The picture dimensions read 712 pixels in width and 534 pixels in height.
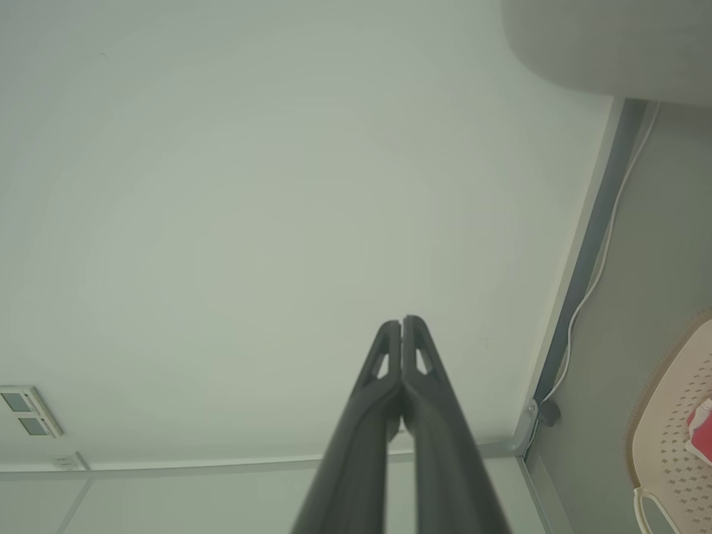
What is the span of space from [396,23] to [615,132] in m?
0.44

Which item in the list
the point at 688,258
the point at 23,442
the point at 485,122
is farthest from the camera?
the point at 23,442

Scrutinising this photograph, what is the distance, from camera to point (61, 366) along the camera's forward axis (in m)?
0.89

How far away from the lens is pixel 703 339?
35.5 centimetres

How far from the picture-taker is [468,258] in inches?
30.03

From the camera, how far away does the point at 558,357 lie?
868mm

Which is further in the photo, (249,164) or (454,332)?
(454,332)

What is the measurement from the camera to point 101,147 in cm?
67.9

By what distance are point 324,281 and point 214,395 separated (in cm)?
42.8

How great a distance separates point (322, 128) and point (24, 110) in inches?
18.94

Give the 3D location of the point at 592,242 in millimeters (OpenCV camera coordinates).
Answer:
(507, -54, 739)

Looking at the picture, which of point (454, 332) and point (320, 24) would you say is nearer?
point (320, 24)

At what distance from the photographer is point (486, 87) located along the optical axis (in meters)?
0.63

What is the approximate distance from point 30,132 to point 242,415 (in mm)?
715

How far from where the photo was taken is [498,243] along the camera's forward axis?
74.8 centimetres

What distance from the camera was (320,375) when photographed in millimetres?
899

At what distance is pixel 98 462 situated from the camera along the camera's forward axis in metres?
1.03

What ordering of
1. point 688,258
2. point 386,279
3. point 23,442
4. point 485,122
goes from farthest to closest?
point 23,442 → point 386,279 → point 485,122 → point 688,258

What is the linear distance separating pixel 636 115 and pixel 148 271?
98.2cm

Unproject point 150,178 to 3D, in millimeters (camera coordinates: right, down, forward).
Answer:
(-360, -154, 701)

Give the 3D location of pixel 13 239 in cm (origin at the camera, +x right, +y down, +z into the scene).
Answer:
(-64.8, -5.0, 75.9)

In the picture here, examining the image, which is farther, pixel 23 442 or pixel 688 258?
pixel 23 442

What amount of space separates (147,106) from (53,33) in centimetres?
15.7
